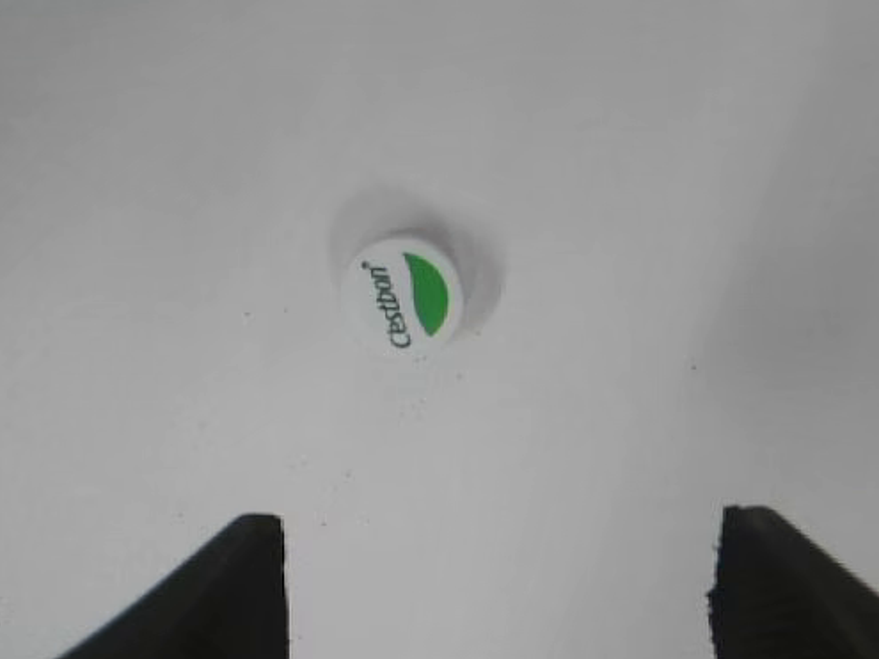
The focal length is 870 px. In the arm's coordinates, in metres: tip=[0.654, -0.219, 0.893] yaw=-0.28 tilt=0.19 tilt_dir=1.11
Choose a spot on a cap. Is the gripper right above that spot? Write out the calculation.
Cap: at (409, 293)
Where the gripper would land: (485, 396)
Gap right in the image ≈ -0.018 m
Gap up in the image ≈ 0.028 m
Image right, in the arm's axes = (cos(yaw), sin(yaw)) = (cos(-0.28), sin(-0.28)) = (0.961, -0.276)
Image up, in the arm's axes = (-sin(yaw), cos(yaw)) = (0.276, 0.961)
Move = gap right × image right + gap up × image up = -0.018 × (0.961, -0.276) + 0.028 × (0.276, 0.961) = (-0.010, 0.032) m
Target = tip + move = (0.654, -0.219) + (-0.010, 0.032) = (0.644, -0.187) m
Length of the move = √((-0.010)² + 0.032²) = 0.034 m
Lined up (within 0.02 m)? 0.034 ≥ 0.02, so no
